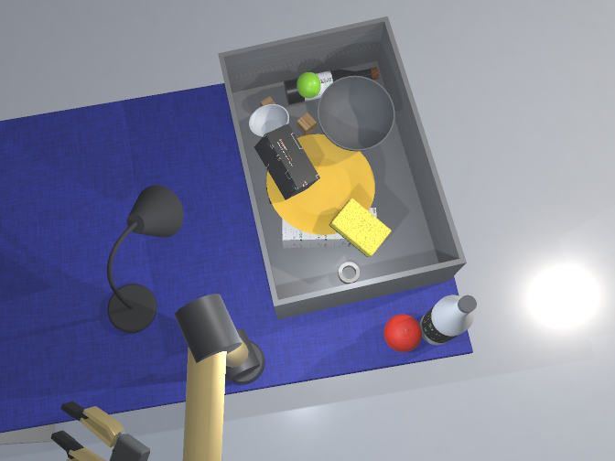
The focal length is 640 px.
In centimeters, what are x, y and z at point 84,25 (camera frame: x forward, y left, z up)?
(248.4, 87.8, 81.1)

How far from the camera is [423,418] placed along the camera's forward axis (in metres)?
2.05

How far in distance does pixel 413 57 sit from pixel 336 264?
124.5cm

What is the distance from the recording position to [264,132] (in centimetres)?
148.7

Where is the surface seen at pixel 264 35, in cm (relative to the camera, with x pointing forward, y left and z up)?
(246.5, 16.8, 75.5)

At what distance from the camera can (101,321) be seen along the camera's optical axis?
1448mm

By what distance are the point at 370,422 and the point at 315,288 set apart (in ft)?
2.54

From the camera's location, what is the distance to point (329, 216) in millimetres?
1432

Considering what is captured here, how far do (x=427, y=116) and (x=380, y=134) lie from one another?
95.8cm

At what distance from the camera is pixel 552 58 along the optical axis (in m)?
2.43

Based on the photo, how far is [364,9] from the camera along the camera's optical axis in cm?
249.5

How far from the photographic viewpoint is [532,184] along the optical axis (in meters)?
2.28

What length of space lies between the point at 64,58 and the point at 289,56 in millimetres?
1312

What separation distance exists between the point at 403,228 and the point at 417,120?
0.843ft

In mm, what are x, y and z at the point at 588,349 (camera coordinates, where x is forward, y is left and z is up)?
(2114, -909, -386)

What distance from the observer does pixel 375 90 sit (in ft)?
4.80

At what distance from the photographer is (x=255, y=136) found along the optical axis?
5.177 ft

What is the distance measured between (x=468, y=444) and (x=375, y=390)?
0.33 meters
